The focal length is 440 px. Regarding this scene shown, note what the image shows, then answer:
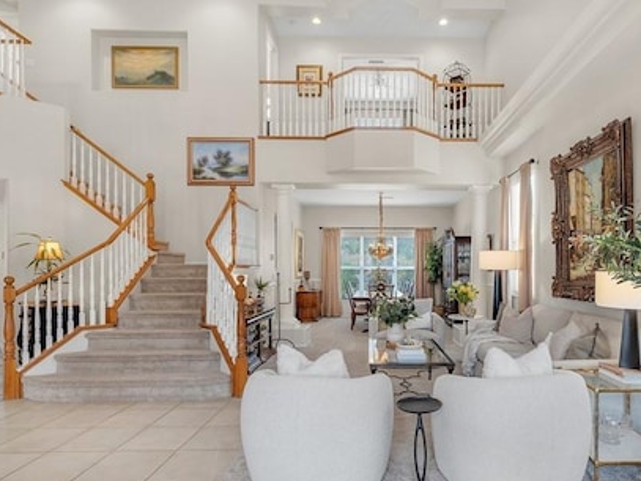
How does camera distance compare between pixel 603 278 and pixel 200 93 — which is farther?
pixel 200 93

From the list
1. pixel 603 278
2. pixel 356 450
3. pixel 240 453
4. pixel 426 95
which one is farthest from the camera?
pixel 426 95

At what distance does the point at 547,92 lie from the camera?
438cm

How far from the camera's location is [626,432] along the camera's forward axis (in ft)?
8.55

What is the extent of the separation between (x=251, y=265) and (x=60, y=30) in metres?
4.94

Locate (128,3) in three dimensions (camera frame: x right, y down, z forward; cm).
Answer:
(-297, -372, 768)

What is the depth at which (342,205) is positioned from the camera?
11.5 metres

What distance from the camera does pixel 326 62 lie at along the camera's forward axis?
29.5ft

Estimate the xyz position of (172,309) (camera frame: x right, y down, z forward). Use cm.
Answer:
(-173, 84, 554)

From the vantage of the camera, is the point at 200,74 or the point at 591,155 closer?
the point at 591,155

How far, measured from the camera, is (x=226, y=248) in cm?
590

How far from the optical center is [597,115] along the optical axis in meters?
4.03

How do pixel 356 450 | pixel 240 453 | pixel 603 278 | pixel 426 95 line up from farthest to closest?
pixel 426 95 → pixel 240 453 → pixel 603 278 → pixel 356 450

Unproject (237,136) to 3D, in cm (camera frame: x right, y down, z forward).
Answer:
(-127, -163, 736)

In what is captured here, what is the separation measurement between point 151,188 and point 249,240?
58.7 inches

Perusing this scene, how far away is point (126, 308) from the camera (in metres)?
5.57

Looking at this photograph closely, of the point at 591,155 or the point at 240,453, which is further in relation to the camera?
the point at 591,155

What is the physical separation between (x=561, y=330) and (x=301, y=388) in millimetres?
2877

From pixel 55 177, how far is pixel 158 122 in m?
1.77

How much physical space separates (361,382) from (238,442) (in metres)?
1.58

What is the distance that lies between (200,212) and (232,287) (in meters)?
2.97

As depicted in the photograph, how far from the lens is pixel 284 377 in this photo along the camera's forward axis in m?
2.26

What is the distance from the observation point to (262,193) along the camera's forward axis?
727 cm
